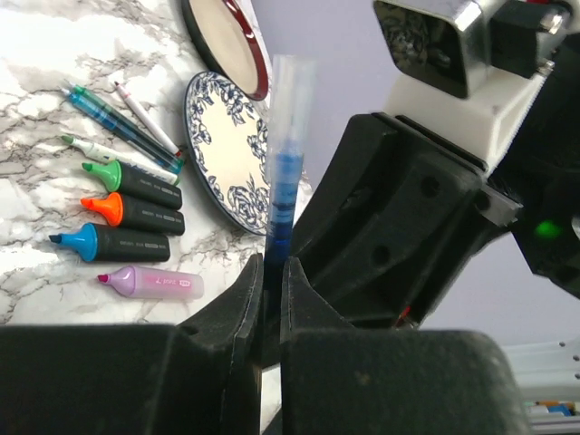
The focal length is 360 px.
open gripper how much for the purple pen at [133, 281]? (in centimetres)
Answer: 2.2
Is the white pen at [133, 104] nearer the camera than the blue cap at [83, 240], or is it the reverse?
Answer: blue cap
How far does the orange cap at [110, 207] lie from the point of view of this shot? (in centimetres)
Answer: 26.1
